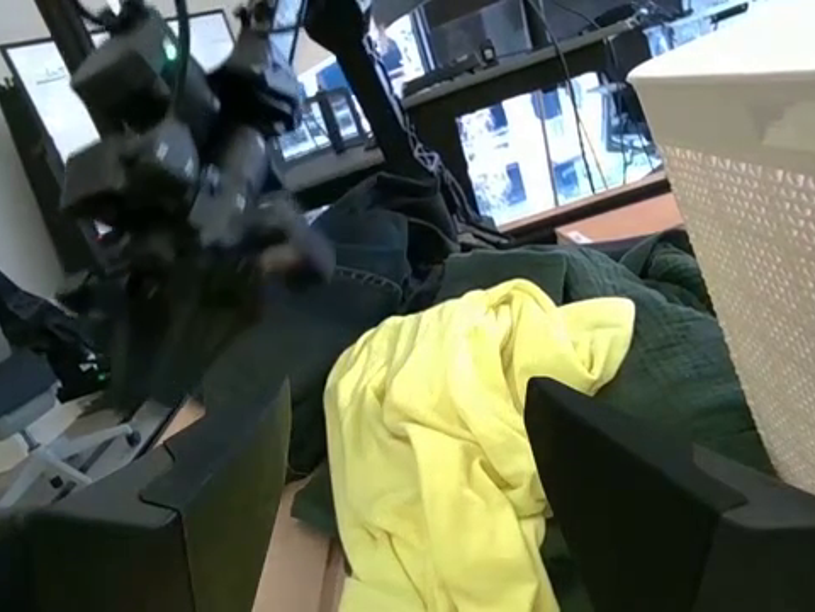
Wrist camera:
what in-plane offset gets the end effector aligned with the neon yellow garment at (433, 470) in the wrist cam view
2.3 cm right / 11.6 cm down

The basket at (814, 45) is the target. How far do I shift sideways and vertically to align?
14.6 cm right / 7.5 cm up

Suppose you drive the end effector forward by 20 cm. Would you still come up short of the basket? Reply YES or NO.
NO

Range to the neon yellow garment?
27.5 cm

